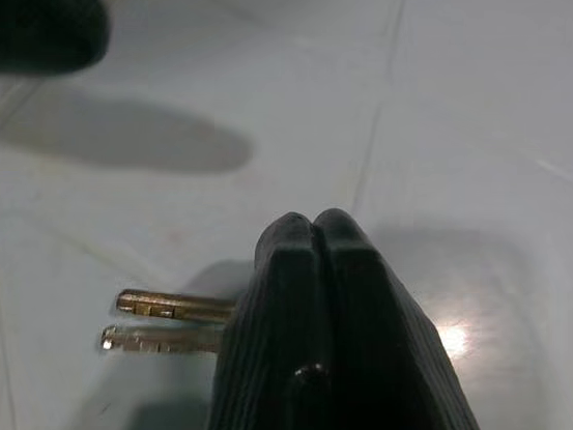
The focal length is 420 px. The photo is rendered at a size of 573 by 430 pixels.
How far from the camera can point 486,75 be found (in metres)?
0.163

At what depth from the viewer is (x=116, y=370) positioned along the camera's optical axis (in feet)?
0.357

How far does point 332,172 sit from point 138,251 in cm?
6.6

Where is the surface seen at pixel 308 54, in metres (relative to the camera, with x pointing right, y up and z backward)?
(0.008, 0.062, -0.162)

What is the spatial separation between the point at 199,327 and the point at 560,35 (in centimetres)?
19.4

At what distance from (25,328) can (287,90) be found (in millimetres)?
112

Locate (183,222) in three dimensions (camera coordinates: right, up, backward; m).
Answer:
(-0.032, -0.002, -0.132)

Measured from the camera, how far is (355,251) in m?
0.073

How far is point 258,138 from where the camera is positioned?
147 mm

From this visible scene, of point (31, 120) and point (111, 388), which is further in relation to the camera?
point (31, 120)

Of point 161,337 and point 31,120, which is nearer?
point 161,337

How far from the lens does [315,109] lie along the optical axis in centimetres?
15.1

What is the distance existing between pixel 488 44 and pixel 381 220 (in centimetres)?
9.9

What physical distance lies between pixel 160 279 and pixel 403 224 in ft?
0.240

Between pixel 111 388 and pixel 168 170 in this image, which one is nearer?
pixel 111 388

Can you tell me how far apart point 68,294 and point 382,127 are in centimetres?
11.2

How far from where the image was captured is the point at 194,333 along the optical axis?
11.4 centimetres

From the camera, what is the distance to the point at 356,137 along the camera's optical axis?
5.71 inches

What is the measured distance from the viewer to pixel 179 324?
0.114m

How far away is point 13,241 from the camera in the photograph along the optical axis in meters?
0.125

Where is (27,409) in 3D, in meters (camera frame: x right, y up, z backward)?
(-0.064, -0.048, -0.105)
